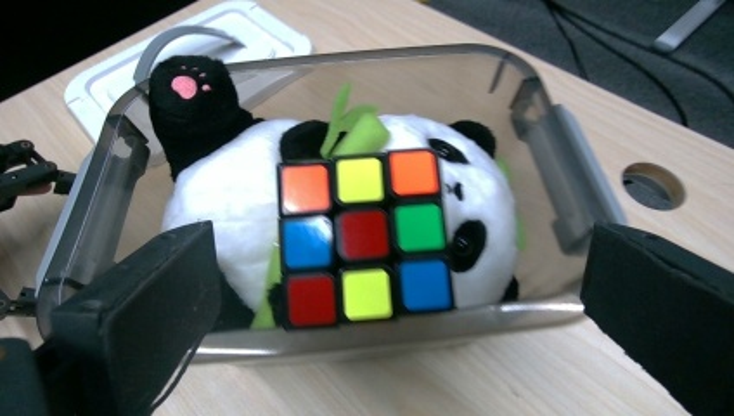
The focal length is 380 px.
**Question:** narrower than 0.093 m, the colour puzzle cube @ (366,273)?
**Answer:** Yes.

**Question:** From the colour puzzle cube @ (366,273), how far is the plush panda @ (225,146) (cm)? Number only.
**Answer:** 11.5

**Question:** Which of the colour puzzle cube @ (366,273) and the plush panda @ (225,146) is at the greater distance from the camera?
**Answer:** plush panda

